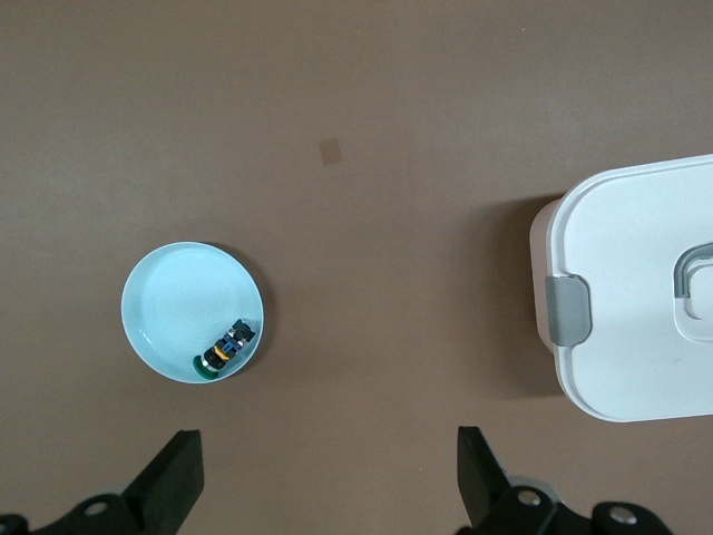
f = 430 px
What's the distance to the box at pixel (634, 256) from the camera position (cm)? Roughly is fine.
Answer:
38 cm.
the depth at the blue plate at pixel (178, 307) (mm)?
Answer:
564 mm.
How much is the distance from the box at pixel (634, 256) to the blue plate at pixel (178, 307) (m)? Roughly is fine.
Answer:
0.52 m.
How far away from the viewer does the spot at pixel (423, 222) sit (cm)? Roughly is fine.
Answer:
53 cm.
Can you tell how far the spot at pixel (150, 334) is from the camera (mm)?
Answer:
571 mm.
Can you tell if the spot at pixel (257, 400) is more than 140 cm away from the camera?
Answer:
No.
